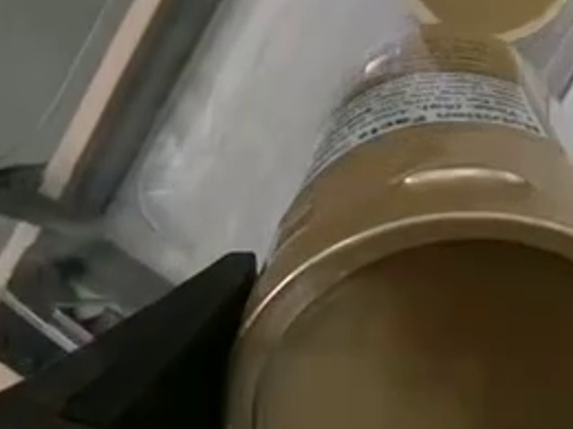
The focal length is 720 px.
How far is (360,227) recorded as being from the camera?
78mm

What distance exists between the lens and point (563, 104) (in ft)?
1.039

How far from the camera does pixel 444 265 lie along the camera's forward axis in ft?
0.263

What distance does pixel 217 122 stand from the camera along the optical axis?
1.211 ft

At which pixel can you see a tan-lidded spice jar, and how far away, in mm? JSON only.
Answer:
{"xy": [474, 372], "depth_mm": 84}

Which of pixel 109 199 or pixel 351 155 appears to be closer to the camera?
pixel 351 155

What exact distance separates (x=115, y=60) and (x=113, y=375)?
32.2 centimetres

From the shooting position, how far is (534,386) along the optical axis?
0.083 m

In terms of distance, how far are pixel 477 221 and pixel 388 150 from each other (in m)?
0.025

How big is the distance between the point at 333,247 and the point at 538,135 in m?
0.045

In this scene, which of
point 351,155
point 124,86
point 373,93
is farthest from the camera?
point 124,86

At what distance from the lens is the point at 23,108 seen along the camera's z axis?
1428mm

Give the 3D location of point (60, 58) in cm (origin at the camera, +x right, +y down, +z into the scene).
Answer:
(-41.7, -29.6, 138.9)

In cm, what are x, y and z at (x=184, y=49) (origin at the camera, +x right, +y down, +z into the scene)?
(-5.0, -8.4, 36.5)

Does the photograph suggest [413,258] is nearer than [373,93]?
Yes

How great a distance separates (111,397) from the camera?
68 mm

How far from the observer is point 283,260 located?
0.085m

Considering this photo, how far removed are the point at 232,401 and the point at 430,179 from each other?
35 mm
